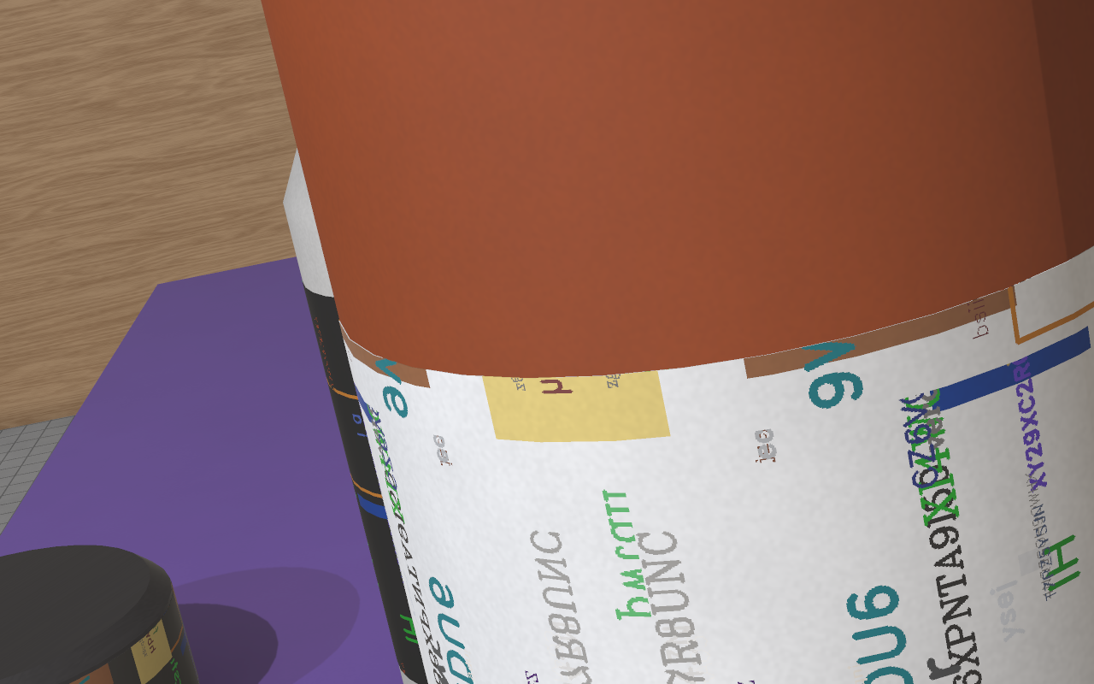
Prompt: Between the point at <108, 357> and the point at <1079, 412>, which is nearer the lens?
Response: the point at <1079, 412>

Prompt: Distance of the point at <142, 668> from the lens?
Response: about 48cm

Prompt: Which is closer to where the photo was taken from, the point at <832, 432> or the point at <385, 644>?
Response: the point at <832, 432>

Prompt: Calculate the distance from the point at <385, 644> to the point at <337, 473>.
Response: about 13cm

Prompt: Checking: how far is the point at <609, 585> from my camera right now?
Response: about 20cm

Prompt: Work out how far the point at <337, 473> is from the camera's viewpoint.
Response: about 65cm

